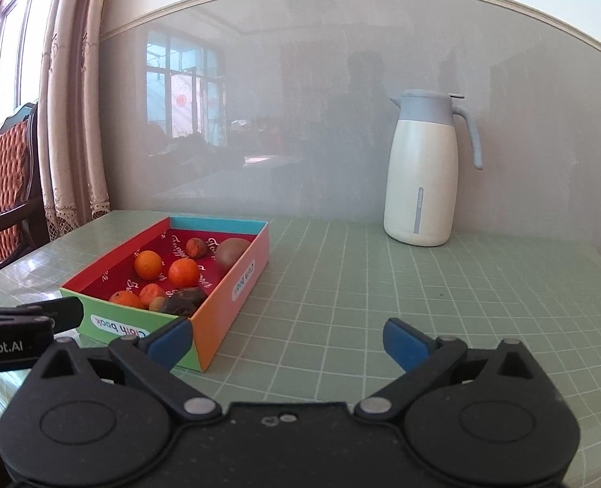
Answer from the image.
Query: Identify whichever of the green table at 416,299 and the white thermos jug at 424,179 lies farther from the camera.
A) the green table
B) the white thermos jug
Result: B
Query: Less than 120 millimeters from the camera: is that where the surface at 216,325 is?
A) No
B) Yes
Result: A
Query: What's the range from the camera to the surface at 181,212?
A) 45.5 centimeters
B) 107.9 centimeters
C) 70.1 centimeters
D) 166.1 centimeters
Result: C
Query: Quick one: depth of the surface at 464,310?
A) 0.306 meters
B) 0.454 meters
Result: A
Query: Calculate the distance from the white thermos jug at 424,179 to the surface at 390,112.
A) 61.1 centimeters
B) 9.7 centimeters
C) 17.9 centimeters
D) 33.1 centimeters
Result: C
